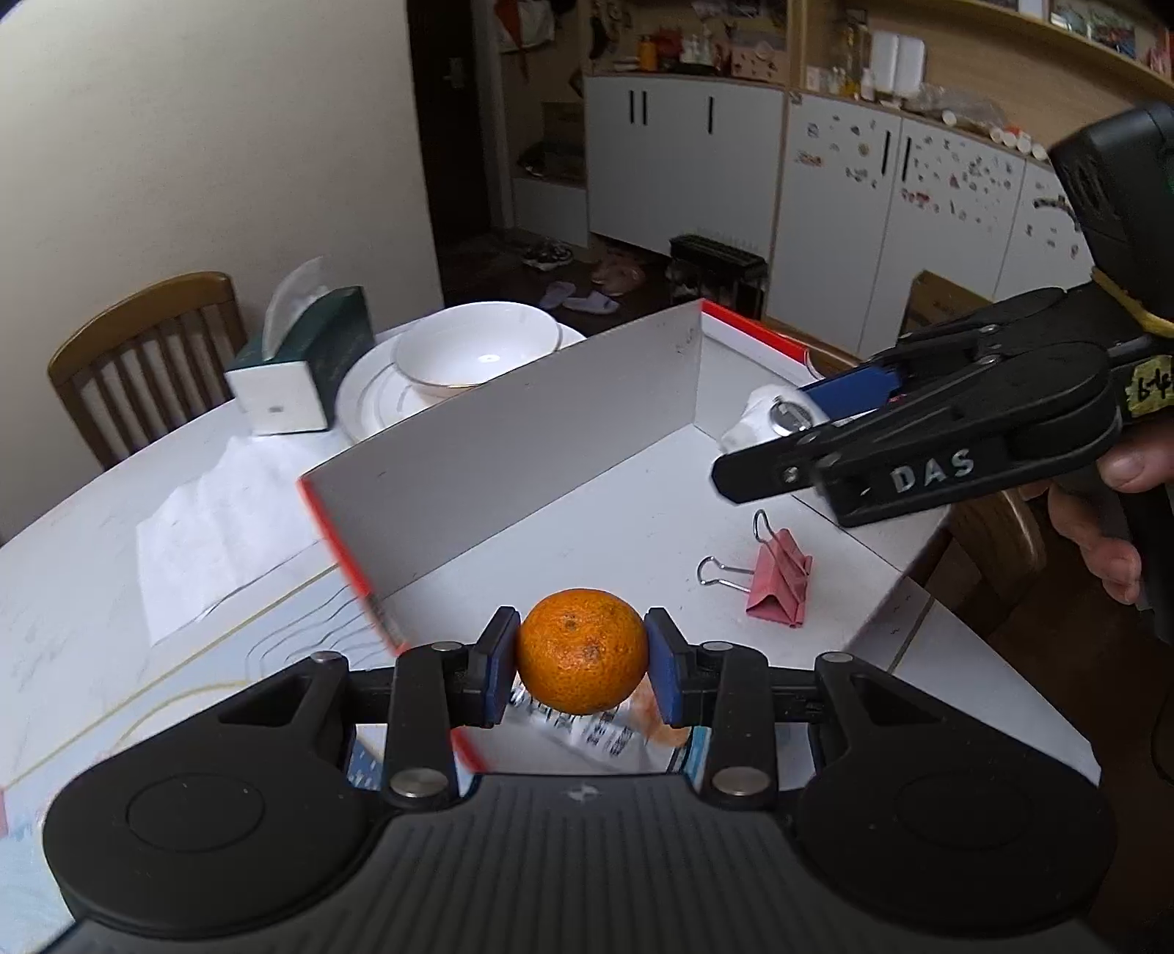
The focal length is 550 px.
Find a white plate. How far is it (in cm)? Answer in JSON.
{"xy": [376, 395], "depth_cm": 39.6}
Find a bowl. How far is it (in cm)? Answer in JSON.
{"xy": [454, 349], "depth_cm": 38.5}
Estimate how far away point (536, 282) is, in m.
2.426
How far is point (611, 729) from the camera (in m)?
0.243
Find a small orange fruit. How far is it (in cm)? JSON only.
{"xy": [580, 643], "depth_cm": 12.7}
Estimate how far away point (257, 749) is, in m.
0.059
